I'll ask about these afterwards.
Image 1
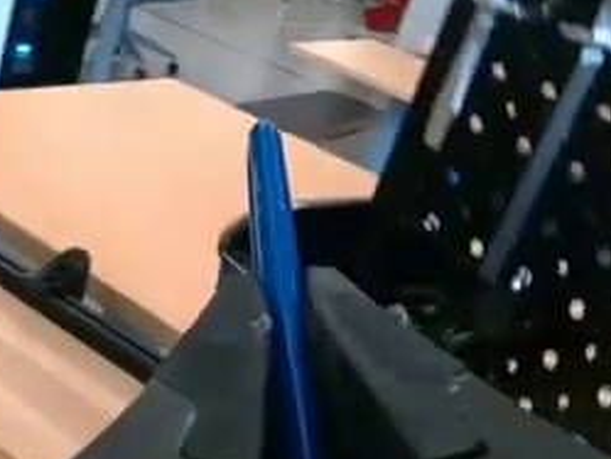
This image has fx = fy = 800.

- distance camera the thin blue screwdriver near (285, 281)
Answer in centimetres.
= 10.2
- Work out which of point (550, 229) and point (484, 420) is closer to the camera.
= point (484, 420)
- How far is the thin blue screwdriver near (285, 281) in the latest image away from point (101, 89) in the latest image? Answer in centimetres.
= 129.5
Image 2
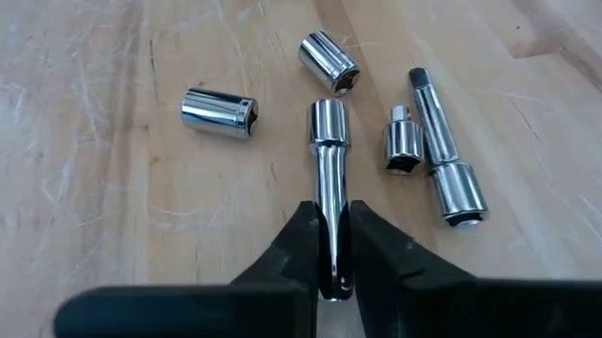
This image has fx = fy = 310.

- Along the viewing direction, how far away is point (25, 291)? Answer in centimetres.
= 9.0
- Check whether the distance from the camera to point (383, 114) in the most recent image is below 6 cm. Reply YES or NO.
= NO
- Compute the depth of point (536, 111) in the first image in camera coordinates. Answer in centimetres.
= 35.9
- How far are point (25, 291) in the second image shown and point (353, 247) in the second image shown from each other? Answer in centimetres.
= 9.7
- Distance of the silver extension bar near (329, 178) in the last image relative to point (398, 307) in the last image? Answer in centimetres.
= 4.9
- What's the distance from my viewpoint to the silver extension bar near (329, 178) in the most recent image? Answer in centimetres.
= 10.2
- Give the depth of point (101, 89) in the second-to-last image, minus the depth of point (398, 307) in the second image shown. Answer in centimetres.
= 126.4
